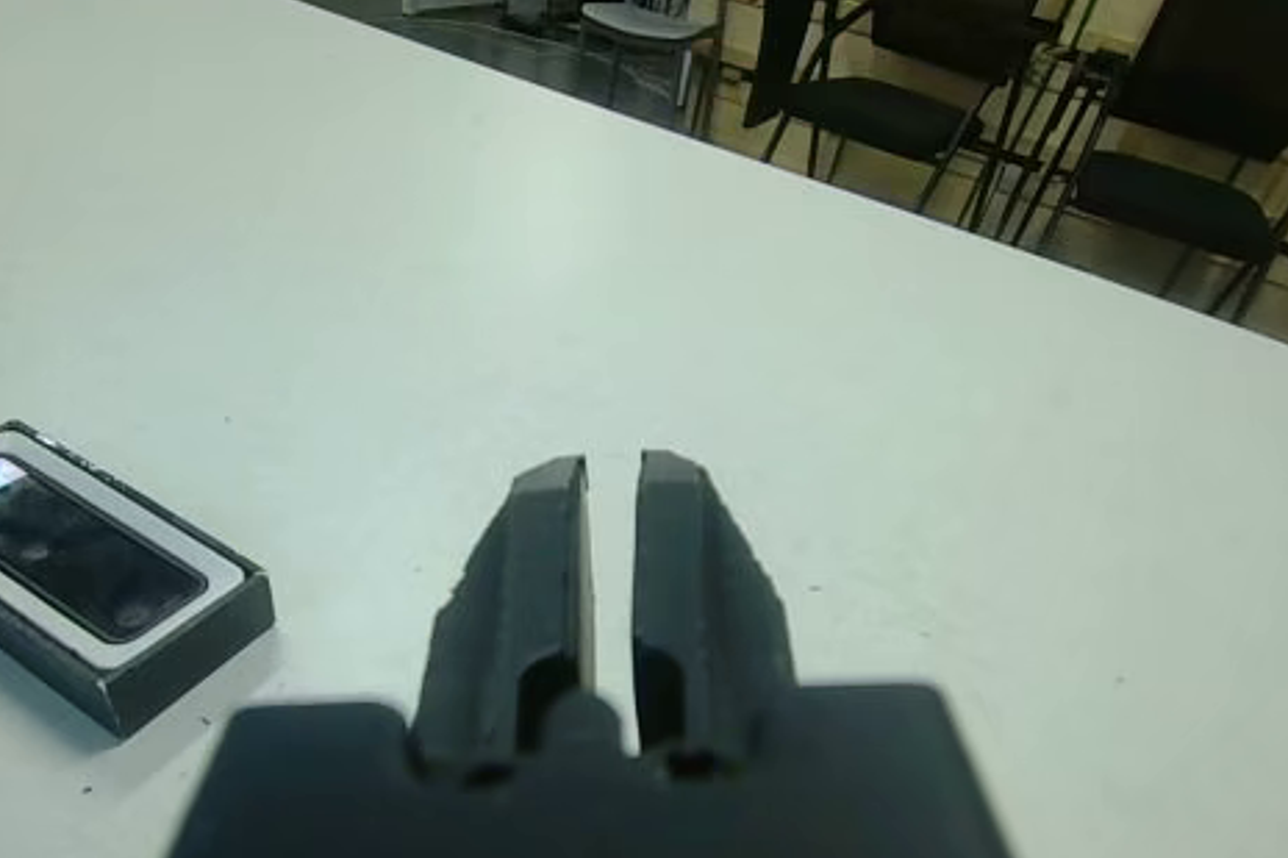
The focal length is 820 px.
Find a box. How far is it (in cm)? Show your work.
Location: (76, 515)
Opposite edges: (0, 644), (120, 485)
Apparent size = √((120 - 0)² + (644 - 485)²) = 199 px
True size ≈ 5.2 cm
Distance from the camera = focal length × true size / apparent size = 820 × 5.2 / 199 = 21.4 cm
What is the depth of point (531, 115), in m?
0.634
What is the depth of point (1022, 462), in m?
0.365
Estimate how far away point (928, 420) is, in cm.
37.9
